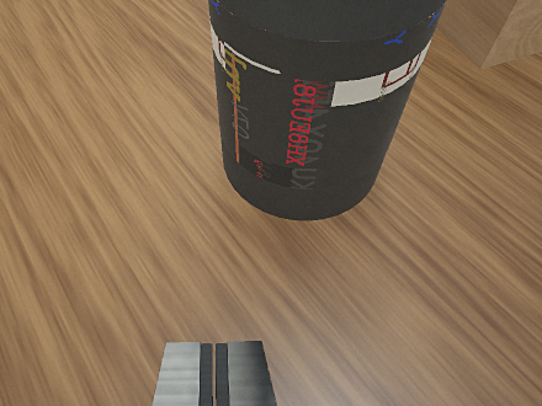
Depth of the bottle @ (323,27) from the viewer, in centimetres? 7 centimeters.
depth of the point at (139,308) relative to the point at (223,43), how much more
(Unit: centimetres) 2 centimeters.
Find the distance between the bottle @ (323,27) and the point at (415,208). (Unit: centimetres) 7 centimeters.
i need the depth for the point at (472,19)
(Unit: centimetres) 15 centimeters.
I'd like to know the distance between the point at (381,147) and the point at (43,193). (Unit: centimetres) 9 centimeters.
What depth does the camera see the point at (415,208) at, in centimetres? 12 centimeters.
